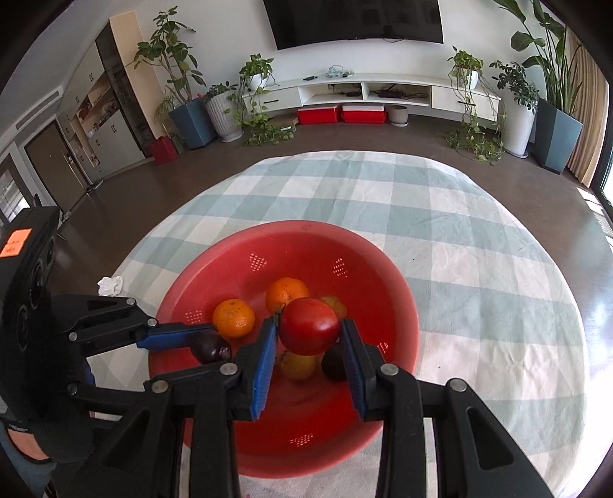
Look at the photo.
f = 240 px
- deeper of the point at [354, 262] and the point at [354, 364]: point at [354, 262]
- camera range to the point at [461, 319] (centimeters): 17.2
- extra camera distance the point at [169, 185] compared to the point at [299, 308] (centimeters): 159.6
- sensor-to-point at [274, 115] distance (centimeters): 188.1
